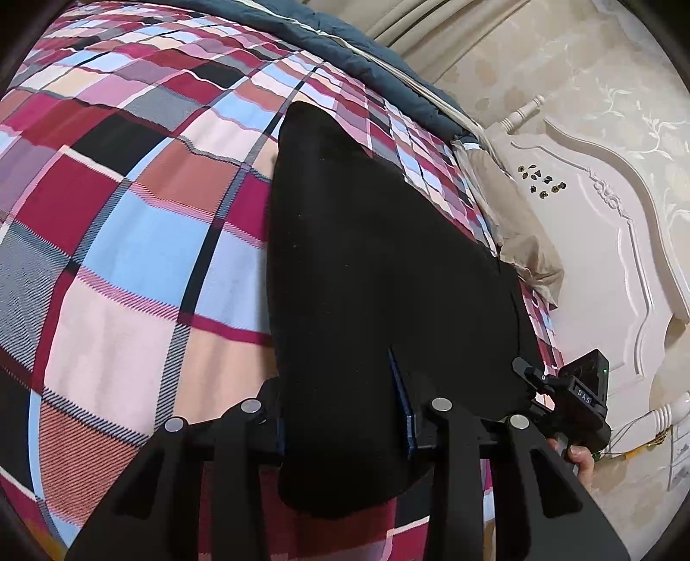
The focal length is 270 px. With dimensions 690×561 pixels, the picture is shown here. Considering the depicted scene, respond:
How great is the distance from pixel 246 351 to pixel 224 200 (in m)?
0.10

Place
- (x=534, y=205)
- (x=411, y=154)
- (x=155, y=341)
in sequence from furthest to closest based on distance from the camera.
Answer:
(x=534, y=205) → (x=411, y=154) → (x=155, y=341)

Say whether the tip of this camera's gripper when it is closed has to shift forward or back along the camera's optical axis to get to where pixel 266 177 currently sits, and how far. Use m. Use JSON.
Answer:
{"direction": "forward", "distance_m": 0.056}

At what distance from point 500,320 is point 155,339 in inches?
9.98

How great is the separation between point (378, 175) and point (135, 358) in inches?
6.84

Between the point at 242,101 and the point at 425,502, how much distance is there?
1.309 ft

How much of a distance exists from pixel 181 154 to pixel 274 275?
13.2cm

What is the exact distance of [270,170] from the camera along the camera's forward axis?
7.56 inches

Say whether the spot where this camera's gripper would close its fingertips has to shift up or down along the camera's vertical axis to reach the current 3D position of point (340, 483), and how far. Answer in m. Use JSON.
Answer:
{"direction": "down", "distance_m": 0.027}

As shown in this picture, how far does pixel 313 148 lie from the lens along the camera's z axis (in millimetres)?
139

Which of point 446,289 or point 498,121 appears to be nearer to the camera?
point 446,289

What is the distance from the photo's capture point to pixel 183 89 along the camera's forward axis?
0.17 meters

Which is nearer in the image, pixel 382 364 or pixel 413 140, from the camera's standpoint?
pixel 382 364

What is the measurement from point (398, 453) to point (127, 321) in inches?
4.92

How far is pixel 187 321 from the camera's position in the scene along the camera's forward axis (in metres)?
0.11

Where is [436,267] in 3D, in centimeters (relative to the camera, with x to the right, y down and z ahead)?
(5.6, -1.4, 15.8)

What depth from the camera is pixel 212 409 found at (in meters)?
0.10

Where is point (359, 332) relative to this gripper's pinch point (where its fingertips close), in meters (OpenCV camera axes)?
(0.005, -0.020, -0.038)

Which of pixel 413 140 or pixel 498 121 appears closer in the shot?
pixel 413 140

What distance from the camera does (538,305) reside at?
1.971 ft

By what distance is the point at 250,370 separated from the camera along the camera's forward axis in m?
0.12

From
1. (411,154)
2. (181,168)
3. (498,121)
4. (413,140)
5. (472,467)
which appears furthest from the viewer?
(498,121)

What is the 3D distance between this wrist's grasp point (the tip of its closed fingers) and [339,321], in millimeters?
47

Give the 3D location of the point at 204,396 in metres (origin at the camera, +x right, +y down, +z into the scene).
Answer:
(-0.064, 0.049, 0.101)

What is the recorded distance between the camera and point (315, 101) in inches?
12.63

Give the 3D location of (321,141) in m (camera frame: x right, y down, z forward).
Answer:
(-0.015, -0.093, 0.147)

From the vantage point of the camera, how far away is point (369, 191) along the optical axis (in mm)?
148
